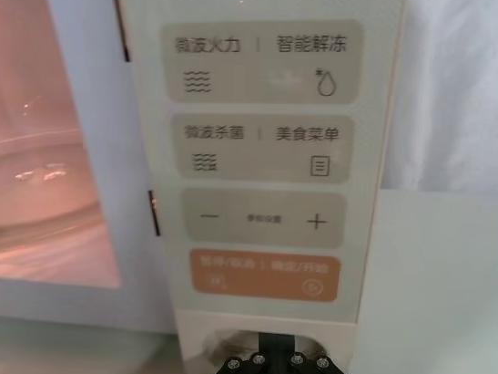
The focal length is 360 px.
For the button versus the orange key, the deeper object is the button.
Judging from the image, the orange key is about 5.9 cm long.
